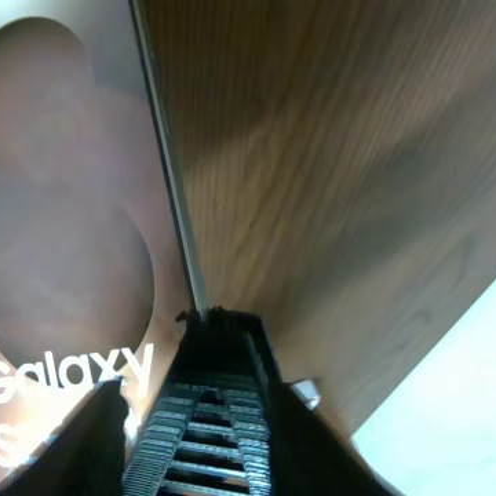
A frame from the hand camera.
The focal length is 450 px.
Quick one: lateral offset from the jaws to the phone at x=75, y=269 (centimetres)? Roughly 3.7 centimetres left.
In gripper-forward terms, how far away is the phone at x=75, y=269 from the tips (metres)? Approx. 0.039 metres.
